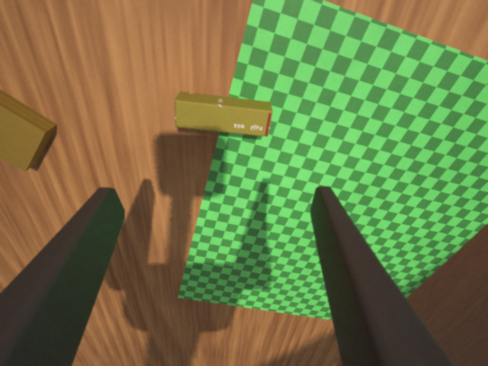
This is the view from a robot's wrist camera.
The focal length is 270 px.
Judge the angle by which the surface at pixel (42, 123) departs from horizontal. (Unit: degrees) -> 90 degrees
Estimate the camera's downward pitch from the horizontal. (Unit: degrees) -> 55 degrees
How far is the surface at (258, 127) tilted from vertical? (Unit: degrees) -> 90 degrees
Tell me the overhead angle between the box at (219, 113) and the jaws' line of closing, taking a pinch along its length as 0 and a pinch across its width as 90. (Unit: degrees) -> 7 degrees
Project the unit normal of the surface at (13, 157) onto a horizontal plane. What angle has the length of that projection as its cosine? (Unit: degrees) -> 90 degrees
